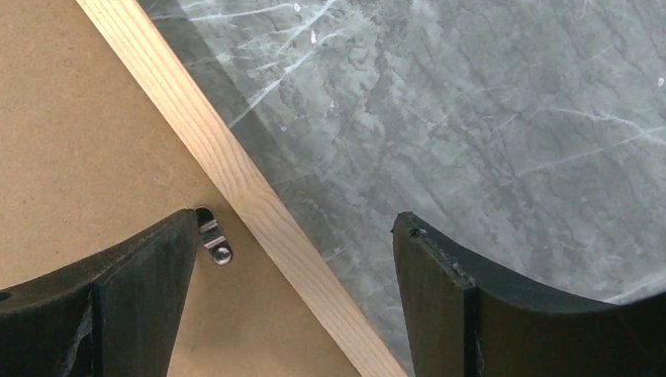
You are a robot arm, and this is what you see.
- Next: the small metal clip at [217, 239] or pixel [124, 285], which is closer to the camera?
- Pixel [124, 285].
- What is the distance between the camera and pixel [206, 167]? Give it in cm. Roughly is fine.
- 14 centimeters.
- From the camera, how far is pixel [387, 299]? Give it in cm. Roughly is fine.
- 19 centimeters.
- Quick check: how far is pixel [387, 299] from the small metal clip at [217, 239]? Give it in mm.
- 76 millimeters.
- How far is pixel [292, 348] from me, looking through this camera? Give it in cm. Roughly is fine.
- 18 centimeters.
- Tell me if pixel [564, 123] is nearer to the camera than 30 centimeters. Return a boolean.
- True
